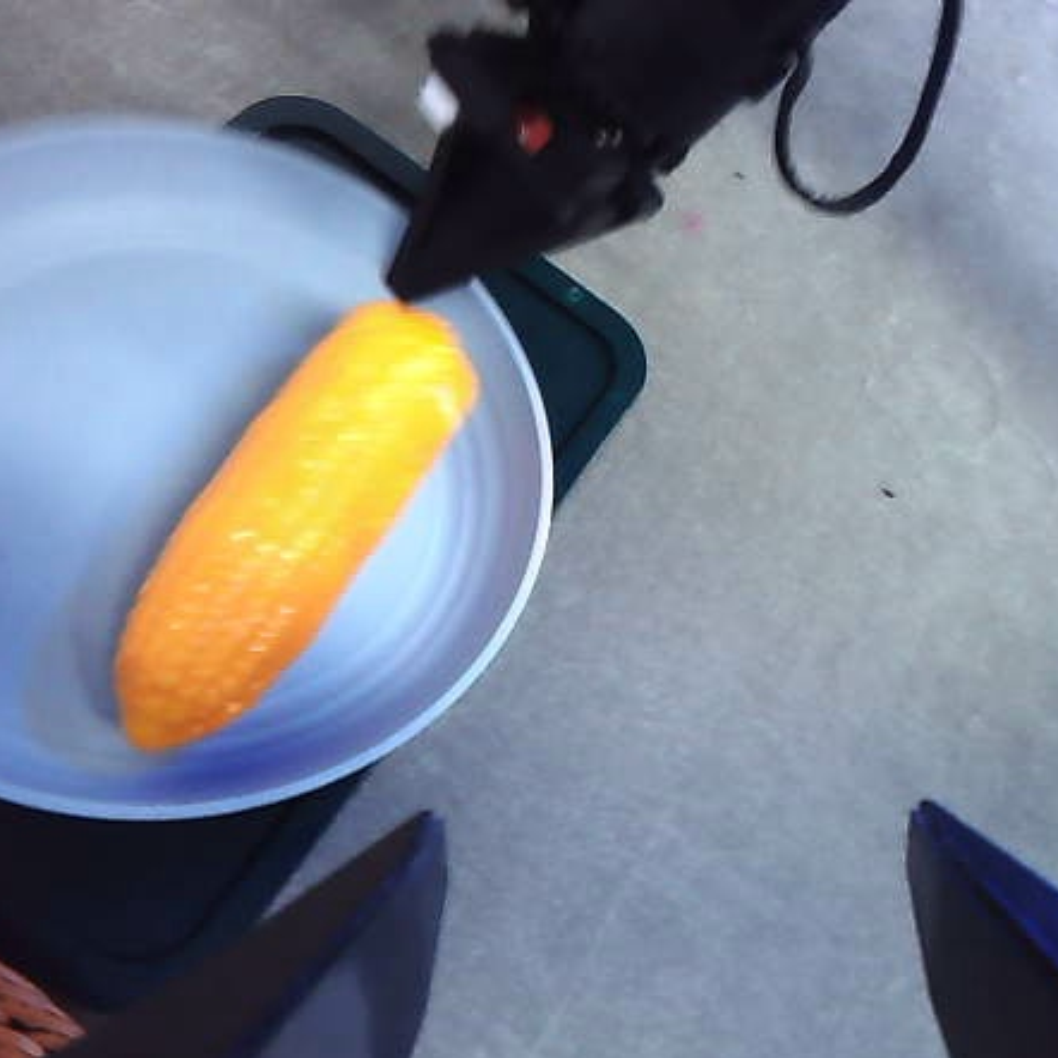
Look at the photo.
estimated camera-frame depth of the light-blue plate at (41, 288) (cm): 32.4
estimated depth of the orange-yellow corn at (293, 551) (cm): 28.5
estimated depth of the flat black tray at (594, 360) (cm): 39.6
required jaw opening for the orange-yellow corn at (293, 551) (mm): 47
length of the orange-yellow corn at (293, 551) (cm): 14.5
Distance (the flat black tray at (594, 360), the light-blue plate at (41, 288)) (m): 0.174
